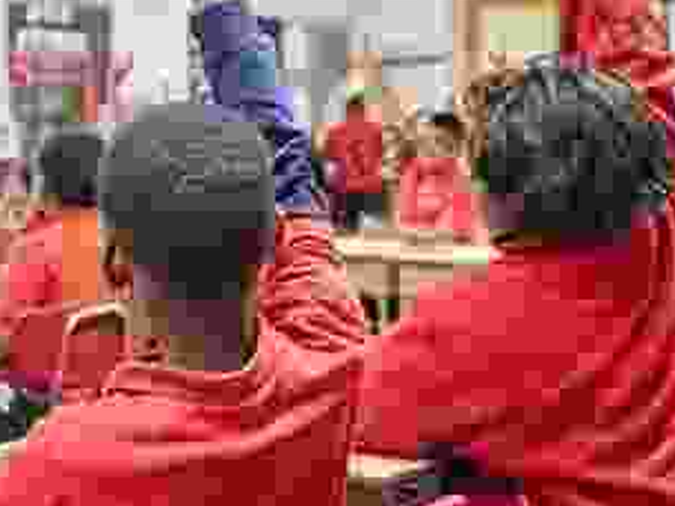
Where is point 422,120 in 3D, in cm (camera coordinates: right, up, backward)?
(48, 75, -711)

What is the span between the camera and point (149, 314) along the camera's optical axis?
45.9 inches

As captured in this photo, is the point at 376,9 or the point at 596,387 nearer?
the point at 596,387

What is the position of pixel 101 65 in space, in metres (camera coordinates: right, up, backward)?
(-1.33, 1.05, -6.93)

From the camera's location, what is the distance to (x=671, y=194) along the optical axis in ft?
4.73

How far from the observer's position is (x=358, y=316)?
151cm

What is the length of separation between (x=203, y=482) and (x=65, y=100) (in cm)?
581

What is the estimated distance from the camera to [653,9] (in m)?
1.66

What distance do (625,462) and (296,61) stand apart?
7382mm

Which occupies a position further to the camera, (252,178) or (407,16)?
(407,16)

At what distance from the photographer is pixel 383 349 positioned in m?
1.41

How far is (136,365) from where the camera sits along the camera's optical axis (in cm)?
115

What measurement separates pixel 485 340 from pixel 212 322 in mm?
339

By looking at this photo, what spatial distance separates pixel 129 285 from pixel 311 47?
7.59m

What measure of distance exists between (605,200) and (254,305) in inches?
16.3

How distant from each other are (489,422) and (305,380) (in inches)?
10.7

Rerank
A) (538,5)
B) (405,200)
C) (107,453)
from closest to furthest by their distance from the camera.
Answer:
(107,453) → (405,200) → (538,5)

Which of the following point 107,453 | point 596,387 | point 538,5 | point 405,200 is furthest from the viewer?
point 538,5

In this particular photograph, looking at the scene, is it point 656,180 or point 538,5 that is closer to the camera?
point 656,180

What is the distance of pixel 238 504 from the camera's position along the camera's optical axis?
1.15 meters

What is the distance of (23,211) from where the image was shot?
407cm

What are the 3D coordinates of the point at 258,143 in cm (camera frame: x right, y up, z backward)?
(-8, 11, -120)

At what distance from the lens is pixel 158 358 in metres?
1.18
